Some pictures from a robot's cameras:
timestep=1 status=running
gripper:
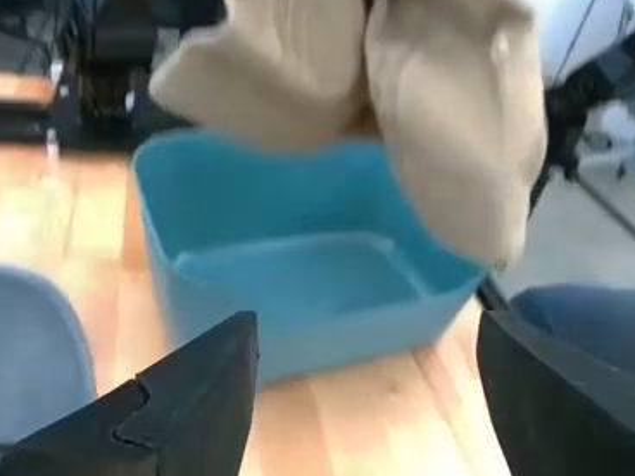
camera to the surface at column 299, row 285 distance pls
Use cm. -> Along the camera's viewing axis, the surface at column 299, row 285 is 52.7 cm out.
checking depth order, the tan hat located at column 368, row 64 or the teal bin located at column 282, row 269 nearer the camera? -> Comparing the tan hat located at column 368, row 64 and the teal bin located at column 282, row 269, the smaller distance from the camera belongs to the tan hat.
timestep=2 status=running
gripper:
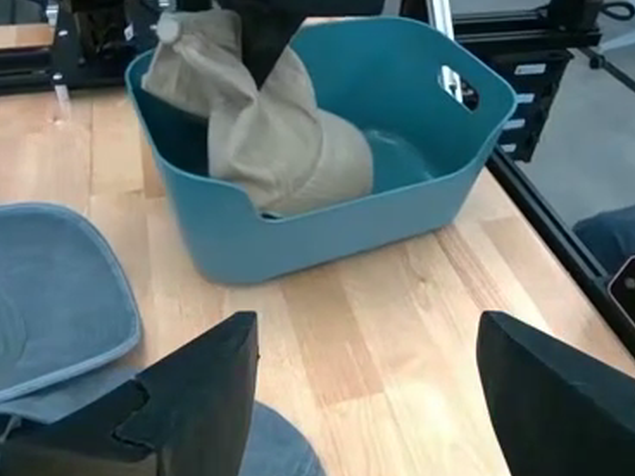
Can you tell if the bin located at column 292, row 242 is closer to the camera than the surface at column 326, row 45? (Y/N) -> Y
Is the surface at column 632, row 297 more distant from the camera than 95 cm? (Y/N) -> N
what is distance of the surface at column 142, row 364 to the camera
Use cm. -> The camera is separated from the surface at column 142, row 364 by 38.4 cm.
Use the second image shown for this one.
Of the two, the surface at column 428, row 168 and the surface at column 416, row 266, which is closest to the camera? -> Of the surface at column 428, row 168 and the surface at column 416, row 266, the one in front from the camera's view is the surface at column 416, row 266.
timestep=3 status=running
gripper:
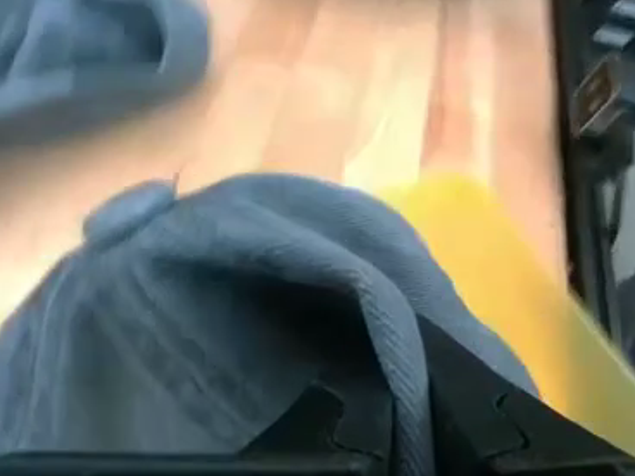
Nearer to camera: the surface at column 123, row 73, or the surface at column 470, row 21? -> From the camera's viewpoint, the closer of the surface at column 123, row 73 and the surface at column 470, row 21 is the surface at column 123, row 73.
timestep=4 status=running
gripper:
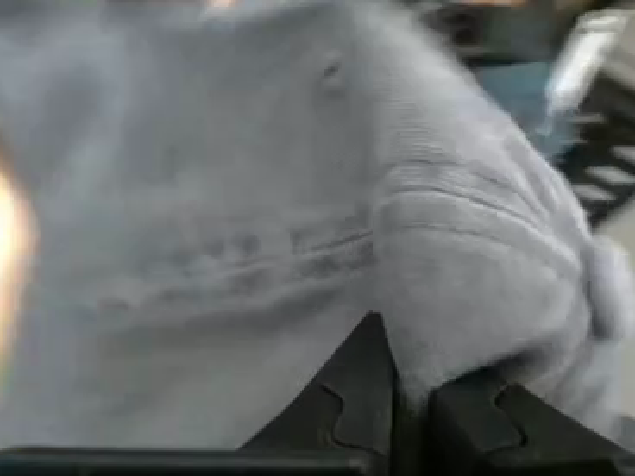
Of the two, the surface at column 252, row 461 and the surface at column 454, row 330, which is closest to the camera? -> From the camera's viewpoint, the closer of the surface at column 252, row 461 and the surface at column 454, row 330 is the surface at column 252, row 461.
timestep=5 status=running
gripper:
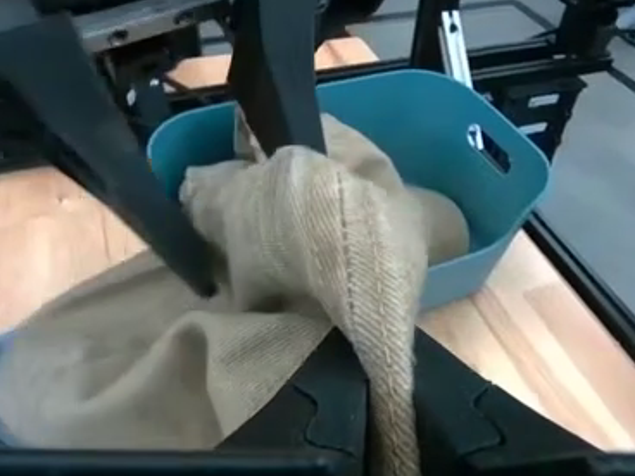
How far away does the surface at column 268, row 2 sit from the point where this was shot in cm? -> The distance between the lens and the surface at column 268, row 2 is 16.3 cm.
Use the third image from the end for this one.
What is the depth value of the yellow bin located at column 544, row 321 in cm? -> The range from the camera to the yellow bin located at column 544, row 321 is 31.3 cm.
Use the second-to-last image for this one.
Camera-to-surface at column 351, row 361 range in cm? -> Along the camera's viewing axis, the surface at column 351, row 361 is 8.0 cm out.
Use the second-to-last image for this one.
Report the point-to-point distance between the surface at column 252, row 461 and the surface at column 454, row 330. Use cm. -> The real-world distance between the surface at column 252, row 461 and the surface at column 454, row 330 is approximately 5.4 cm.
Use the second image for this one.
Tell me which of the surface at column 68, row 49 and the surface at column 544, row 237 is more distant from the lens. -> Comparing how far the surface at column 68, row 49 and the surface at column 544, row 237 are from the camera, the farther is the surface at column 68, row 49.
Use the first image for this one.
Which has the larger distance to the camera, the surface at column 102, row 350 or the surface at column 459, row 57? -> Given the surface at column 102, row 350 and the surface at column 459, row 57, the farther one from the lens is the surface at column 102, row 350.
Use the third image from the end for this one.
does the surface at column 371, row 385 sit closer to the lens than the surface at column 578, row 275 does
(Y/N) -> Y
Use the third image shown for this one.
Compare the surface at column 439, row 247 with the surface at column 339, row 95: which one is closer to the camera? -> From the camera's viewpoint, the closer of the surface at column 439, row 247 and the surface at column 339, row 95 is the surface at column 439, row 247.
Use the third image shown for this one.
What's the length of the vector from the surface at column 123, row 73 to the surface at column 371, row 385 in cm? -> The actual distance between the surface at column 123, row 73 and the surface at column 371, row 385 is close to 29.8 cm.
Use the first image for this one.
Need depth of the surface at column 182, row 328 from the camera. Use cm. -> The surface at column 182, row 328 is at a depth of 39.8 cm.
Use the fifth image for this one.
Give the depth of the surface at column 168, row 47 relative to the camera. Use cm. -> The camera sees the surface at column 168, row 47 at a depth of 18.2 cm.
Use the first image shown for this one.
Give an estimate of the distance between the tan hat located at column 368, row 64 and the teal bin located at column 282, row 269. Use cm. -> The segment joining the tan hat located at column 368, row 64 and the teal bin located at column 282, row 269 has a length of 34.4 cm.
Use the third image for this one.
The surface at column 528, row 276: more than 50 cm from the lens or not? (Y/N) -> N
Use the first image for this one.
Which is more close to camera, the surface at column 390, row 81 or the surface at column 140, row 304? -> Depth-wise, of the surface at column 390, row 81 and the surface at column 140, row 304, the nearer is the surface at column 390, row 81.
